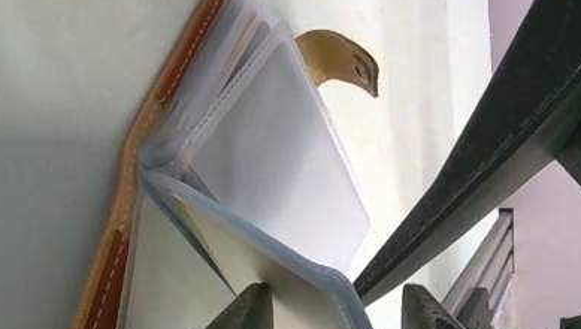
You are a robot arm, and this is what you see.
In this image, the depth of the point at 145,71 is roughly 16.8 cm.
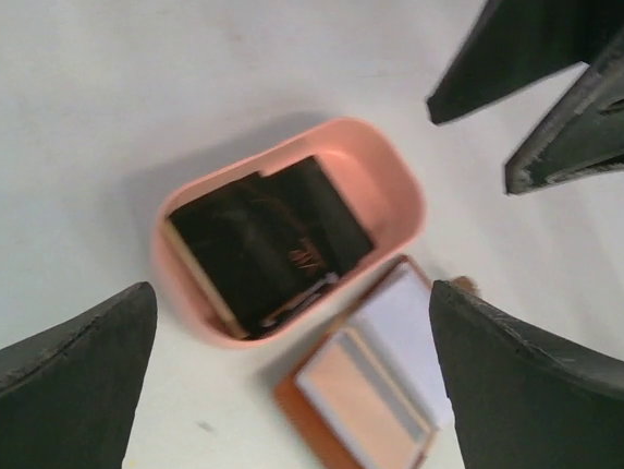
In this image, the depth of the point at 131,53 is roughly 32.8 cm.
